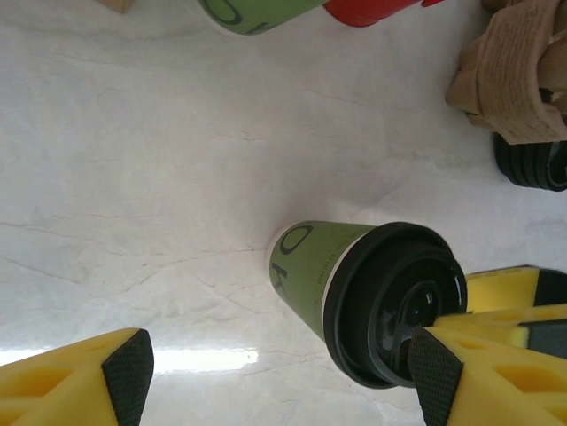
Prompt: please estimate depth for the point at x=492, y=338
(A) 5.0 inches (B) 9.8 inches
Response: A

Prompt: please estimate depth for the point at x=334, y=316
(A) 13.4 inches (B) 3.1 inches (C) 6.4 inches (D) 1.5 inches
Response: C

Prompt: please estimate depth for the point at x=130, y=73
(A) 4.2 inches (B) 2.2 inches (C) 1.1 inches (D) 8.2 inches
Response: D

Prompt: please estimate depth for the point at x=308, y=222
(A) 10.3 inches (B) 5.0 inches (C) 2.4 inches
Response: A

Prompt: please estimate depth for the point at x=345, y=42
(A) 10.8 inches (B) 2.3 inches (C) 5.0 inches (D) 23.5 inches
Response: A

